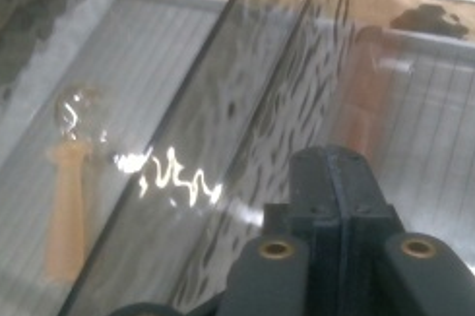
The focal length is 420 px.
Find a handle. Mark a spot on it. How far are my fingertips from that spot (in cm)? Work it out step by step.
Where the fingertips would meet: pixel (319, 175), depth: about 11.2 cm
Handle: pixel (68, 220), depth: about 22.2 cm
Forward = object depth - fingertip depth = 22.2 - 11.2 = 11.0 cm
Right of the fingertips: about -12.4 cm
Down from the fingertips: about 3.0 cm
Distance = sqrt(forward^2 + right^2 + down^2) = sqrt(11.0^2 + (-12.4)^2 + 3.0^2) = 16.8 cm
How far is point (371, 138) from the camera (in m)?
0.221
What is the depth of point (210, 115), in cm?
18.7
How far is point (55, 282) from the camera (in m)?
0.220
